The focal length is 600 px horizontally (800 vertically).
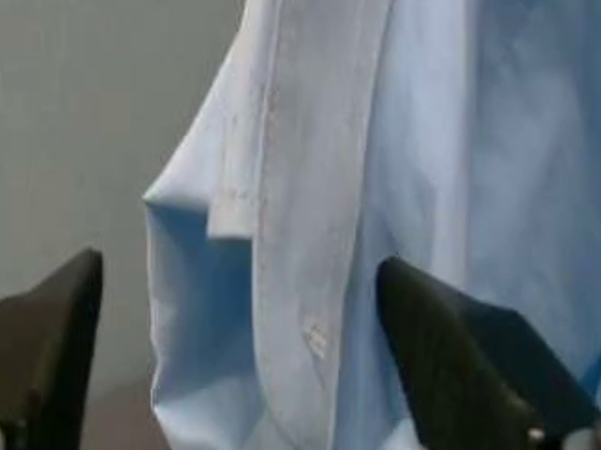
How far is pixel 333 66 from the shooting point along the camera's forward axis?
5.98 inches

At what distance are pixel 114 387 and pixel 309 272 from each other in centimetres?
37.1

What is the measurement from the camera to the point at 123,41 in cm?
43.5

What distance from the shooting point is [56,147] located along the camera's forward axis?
0.427 meters

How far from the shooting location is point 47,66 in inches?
16.33

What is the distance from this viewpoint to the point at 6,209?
41.9 cm

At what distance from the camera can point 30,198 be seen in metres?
0.425

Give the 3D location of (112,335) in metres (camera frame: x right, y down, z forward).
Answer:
(-0.152, 0.067, 0.468)

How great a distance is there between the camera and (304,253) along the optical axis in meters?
0.151

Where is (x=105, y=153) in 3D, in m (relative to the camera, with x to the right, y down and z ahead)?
(-0.148, -0.041, 0.443)

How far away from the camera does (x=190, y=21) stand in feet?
1.486

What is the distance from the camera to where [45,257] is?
43.5cm

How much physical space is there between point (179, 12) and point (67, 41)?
83mm

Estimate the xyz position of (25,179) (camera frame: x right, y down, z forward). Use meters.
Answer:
(-0.203, -0.027, 0.421)

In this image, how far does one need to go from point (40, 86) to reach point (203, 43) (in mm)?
124
